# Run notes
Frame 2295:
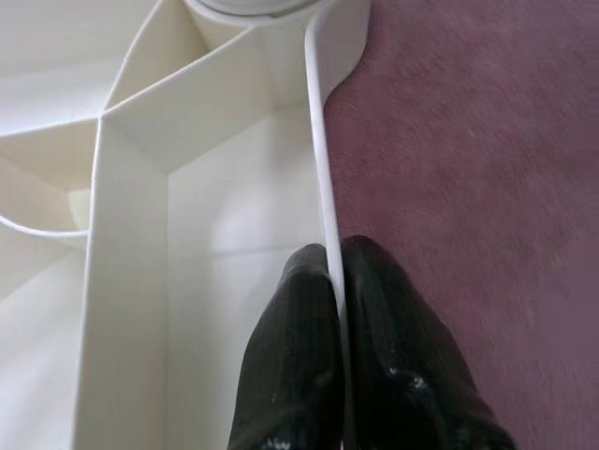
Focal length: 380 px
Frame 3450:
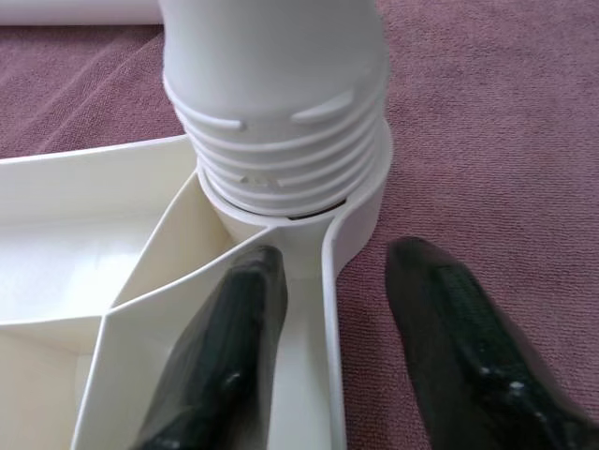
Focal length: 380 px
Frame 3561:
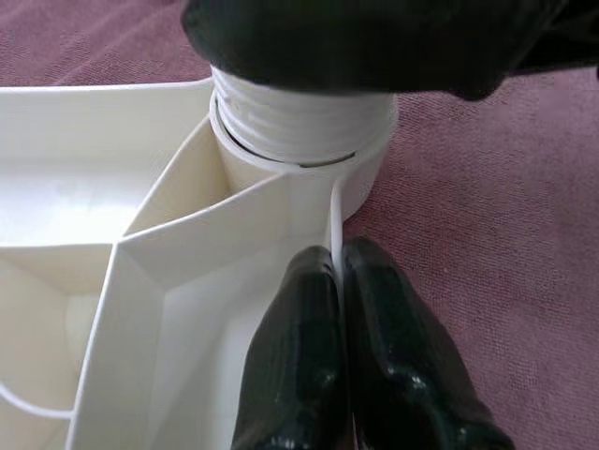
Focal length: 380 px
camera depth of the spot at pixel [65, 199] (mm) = 189
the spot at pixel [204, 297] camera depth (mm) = 150
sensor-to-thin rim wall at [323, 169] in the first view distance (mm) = 90
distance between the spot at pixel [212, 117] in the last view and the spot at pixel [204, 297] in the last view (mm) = 69
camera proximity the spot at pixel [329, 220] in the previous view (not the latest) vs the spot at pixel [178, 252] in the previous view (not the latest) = spot at pixel [329, 220] in the previous view (not the latest)
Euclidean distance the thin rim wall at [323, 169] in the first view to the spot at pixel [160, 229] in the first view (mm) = 100
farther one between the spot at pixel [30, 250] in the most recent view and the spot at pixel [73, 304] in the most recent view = spot at pixel [73, 304] in the most recent view
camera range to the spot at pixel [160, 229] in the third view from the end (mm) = 163
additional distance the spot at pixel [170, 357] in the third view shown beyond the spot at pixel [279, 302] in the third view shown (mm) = 65
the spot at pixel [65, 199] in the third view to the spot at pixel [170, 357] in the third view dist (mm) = 105
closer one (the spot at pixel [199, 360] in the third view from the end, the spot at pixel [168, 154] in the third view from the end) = spot at pixel [199, 360] in the third view from the end
